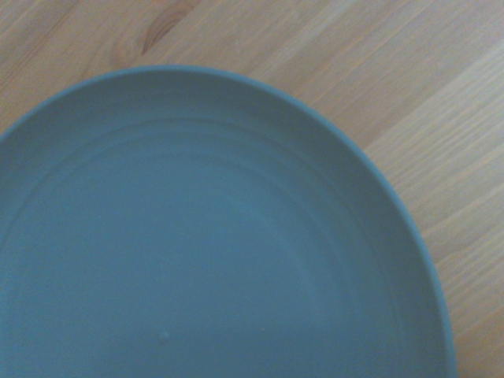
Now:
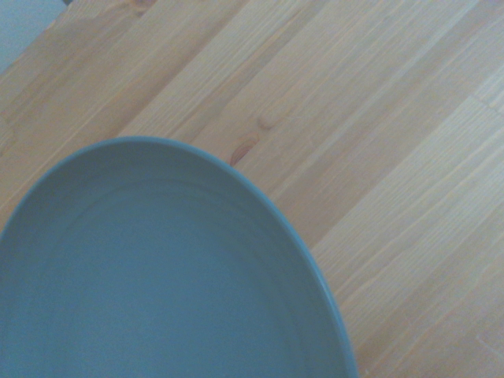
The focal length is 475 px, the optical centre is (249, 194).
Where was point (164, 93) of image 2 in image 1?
out of view
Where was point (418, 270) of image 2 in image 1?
[472, 297]
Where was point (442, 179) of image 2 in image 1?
out of view
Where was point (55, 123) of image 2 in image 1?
out of view
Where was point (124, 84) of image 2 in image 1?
out of view
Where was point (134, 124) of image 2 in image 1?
out of view
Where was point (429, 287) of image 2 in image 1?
[489, 335]
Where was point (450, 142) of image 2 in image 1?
out of view
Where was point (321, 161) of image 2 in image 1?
[313, 49]
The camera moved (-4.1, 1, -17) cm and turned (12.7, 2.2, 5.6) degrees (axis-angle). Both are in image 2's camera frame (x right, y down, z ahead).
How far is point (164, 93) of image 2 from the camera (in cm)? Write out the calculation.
Match in image 1: out of view, so can't triangulate
Depth by eye ≈ 42.4 cm
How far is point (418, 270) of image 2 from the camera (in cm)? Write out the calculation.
Match in image 1: (472, 297)
Lens distortion: small
Corrected for the turn = (472, 297) rotated by (-12.7, -2.2, -5.6) degrees = (480, 388)
Disparity in y = 388 - 270 = 118 px
Pixels from centre = 388 - 194 = 194 px
Depth = (focal length × move down - pixels from centre × move ahead) / disparity = (475 × 1 - 194 × (-17)) / 118 = (475 - (-3298)) / 118 = 3773 / 118 = 32.0 cm
